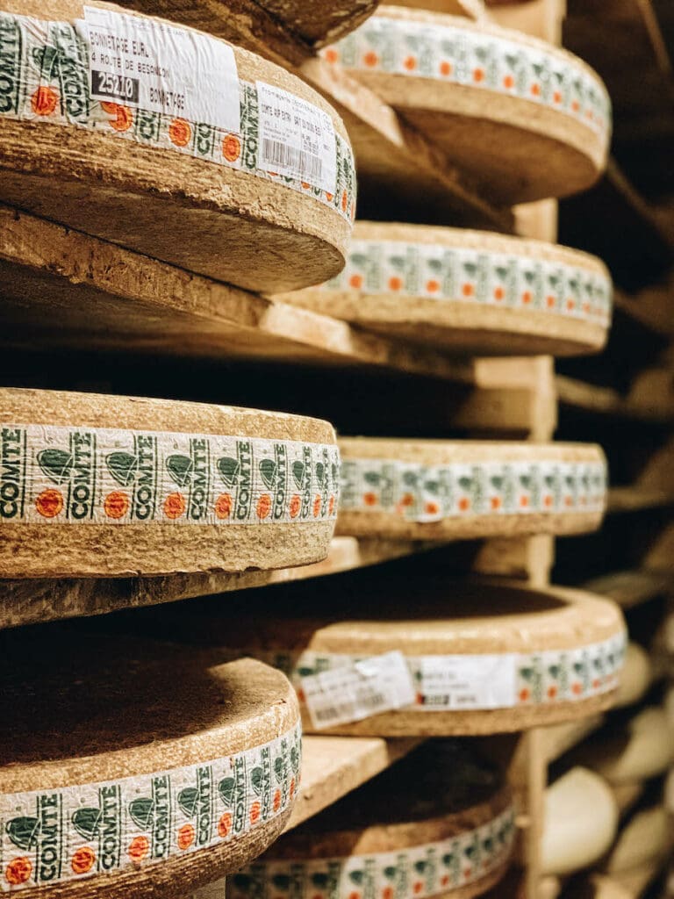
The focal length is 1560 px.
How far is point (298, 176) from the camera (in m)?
1.322
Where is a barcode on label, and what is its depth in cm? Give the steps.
Location: (358, 689)
Edge pixels: (306, 704), (411, 675)
Span in pixels = √((411 − 306)² + (704 − 675)²) = 109 px
True span ≈ 12.0 cm
Distance = focal length × true span ÷ span in pixels = 1560 × 12.0 ÷ 109 = 171.7 cm
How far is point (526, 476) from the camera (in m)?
1.816
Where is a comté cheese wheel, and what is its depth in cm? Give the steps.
Location: (427, 636)
Edge pixels: (129, 622), (622, 662)
Span in pixels = √((622 − 129)² + (662 − 622)²) = 495 px
True span ≈ 56.2 cm
Distance = focal length × true span ÷ span in pixels = 1560 × 56.2 ÷ 495 = 177.1 cm
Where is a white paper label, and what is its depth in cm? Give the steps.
Location: (161, 69)
Edge pixels: (79, 25), (239, 102)
Span in pixels = √((239 − 79)² + (102 − 25)²) = 178 px
True span ≈ 13.8 cm
Distance = focal length × true span ÷ span in pixels = 1560 × 13.8 ÷ 178 = 120.9 cm
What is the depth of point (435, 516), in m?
1.760
